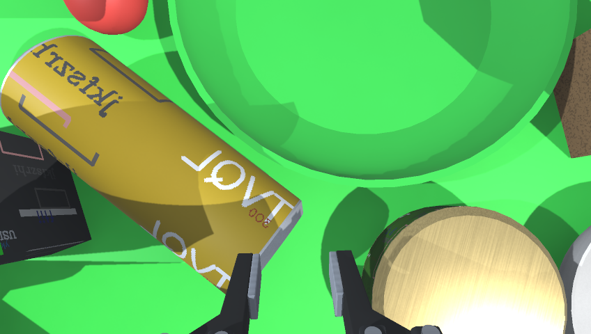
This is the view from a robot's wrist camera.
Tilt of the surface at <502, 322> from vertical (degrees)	90°
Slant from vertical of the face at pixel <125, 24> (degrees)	3°
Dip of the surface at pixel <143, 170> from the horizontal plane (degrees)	4°
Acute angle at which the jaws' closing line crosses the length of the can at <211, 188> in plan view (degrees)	39°
